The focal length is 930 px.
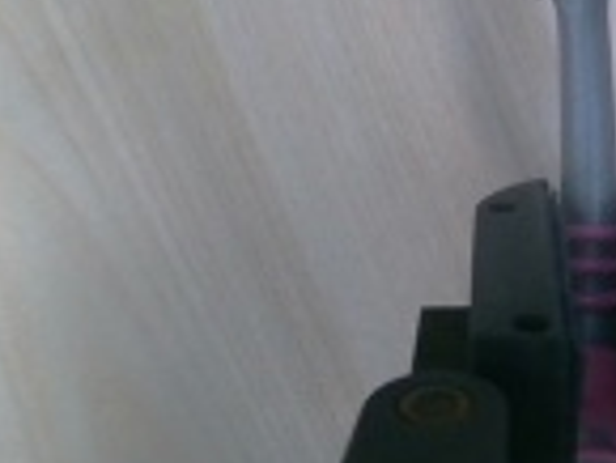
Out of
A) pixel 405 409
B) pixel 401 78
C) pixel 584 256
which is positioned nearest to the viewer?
pixel 405 409

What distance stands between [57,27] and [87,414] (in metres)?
0.060

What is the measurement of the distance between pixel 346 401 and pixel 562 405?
0.243 feet

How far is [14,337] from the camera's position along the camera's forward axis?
0.513ft

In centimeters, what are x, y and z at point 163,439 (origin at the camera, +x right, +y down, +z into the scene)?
(-2.1, 3.2, 15.3)

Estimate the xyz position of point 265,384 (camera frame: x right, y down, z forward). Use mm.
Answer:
(-6, 24, 148)

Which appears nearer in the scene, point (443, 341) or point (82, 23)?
point (443, 341)

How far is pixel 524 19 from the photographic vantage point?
13.5 cm

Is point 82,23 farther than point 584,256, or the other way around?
point 82,23

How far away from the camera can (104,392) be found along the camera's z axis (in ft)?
0.505

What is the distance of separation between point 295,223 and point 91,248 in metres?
0.032

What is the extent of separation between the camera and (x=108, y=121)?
0.151m

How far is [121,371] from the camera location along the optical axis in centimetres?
15.3

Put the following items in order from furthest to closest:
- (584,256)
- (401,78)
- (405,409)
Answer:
(401,78) > (584,256) > (405,409)

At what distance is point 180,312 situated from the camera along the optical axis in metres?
0.150

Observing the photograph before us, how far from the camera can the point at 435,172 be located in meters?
0.140

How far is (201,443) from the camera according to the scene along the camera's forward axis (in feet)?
0.497

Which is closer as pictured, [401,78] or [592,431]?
[592,431]

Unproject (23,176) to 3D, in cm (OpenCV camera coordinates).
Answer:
(-4.2, -0.9, 15.4)

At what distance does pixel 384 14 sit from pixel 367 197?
2.8cm

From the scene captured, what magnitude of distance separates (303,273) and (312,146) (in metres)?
0.020

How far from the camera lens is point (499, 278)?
0.083 m
